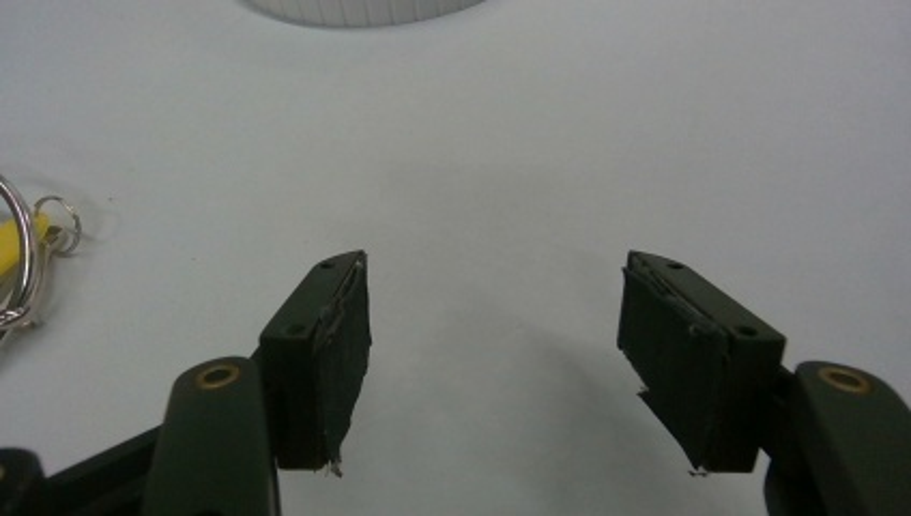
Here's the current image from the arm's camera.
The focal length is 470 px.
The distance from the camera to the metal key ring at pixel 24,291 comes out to 129 mm.
